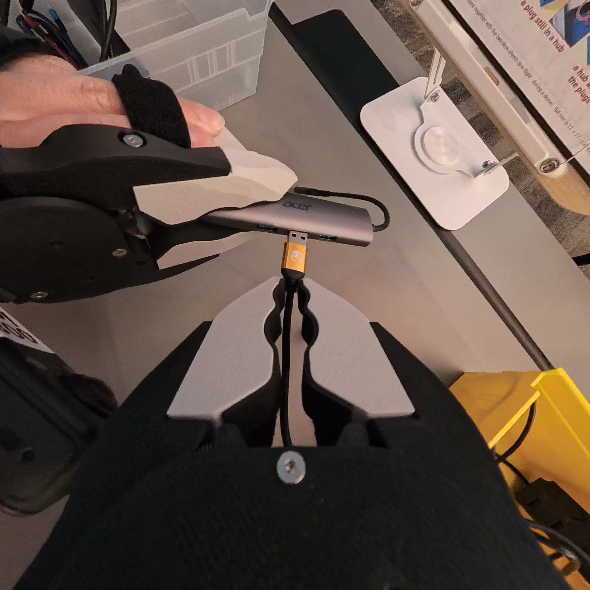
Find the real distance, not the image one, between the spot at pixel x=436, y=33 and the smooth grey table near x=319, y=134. 154 mm
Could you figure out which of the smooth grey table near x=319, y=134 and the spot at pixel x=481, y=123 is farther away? The spot at pixel x=481, y=123
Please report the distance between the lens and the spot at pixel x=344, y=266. 315 mm
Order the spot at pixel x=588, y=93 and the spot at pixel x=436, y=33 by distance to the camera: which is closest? The spot at pixel x=588, y=93
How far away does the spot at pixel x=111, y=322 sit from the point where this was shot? 255 mm
